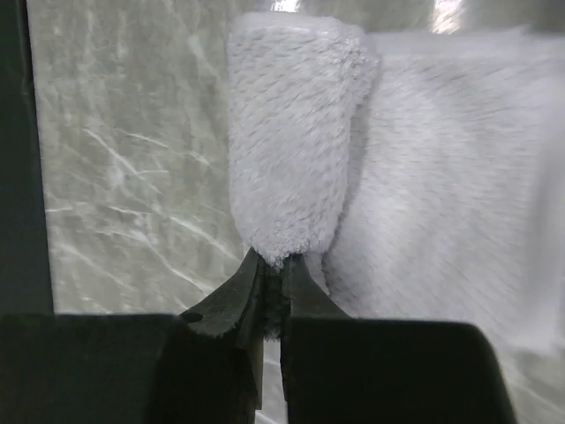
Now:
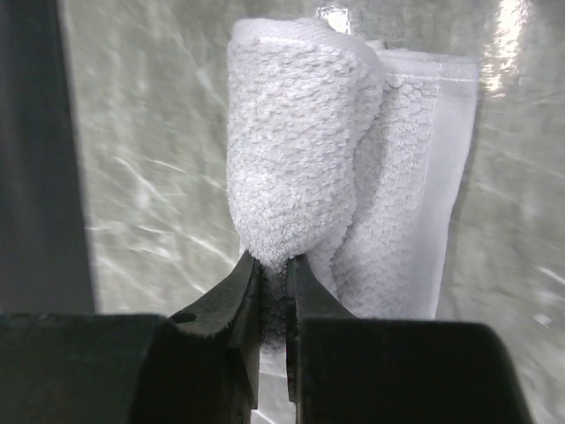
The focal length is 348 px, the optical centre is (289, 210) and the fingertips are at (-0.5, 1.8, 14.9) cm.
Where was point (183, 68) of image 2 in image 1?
[171, 33]
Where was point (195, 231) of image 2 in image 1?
[177, 212]
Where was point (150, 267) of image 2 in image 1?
[121, 252]
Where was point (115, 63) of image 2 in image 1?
[87, 22]
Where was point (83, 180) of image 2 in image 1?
[43, 156]
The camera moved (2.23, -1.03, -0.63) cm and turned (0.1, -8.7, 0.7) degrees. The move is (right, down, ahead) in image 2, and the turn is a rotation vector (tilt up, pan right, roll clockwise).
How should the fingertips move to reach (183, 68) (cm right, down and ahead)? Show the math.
Same point in image 1: (171, 33)
Lens distortion: small
Without the rotation = (171, 33) rotated by (-0.1, 8.7, -0.7) degrees = (225, 42)
Shift in x = 225 - 183 = 42 px
Pixels from centre = 225 - 289 = -64 px
Depth = (focal length * move right - pixels from centre * move ahead) / shift = (348 * 2.23 - (-64) * (-0.63)) / 42 = (776.04 - 40.32) / 42 = 735.72 / 42 = 17.5 cm
Right of the camera = (x - centre x) * depth / focal length = (183 - 289) * 17.5 / 348 = -5.3 cm
Down from the camera = (y - centre y) * depth / focal length = (68 - 210) * 17.5 / 348 = -7.1 cm
From the fingertips = (right, down, depth) - fingertips = (-5.3, -7.1, 17.5) - (-0.5, 1.8, 14.9) = (-4.8, -8.9, 2.6) cm
Between the fingers? no
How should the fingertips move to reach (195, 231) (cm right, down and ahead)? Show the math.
Same point in image 1: (177, 212)
Lens distortion: small
Without the rotation = (177, 212) rotated by (-0.1, 8.7, -0.7) degrees = (233, 214)
Shift in x = 233 - 195 = 38 px
Pixels from centre = 233 - 289 = -56 px
Depth = (focal length * move right - pixels from centre * move ahead) / shift = (348 * 2.23 - (-56) * (-0.63)) / 38 = (776.04 - 35.28) / 38 = 740.76 / 38 = 19.5 cm
Right of the camera = (x - centre x) * depth / focal length = (195 - 289) * 19.5 / 348 = -5.3 cm
Down from the camera = (y - centre y) * depth / focal length = (231 - 210) * 19.5 / 348 = 1.2 cm
From the fingertips = (right, down, depth) - fingertips = (-5.3, 1.2, 19.5) - (-0.5, 1.8, 14.9) = (-4.8, -0.6, 4.6) cm
Between the fingers? no
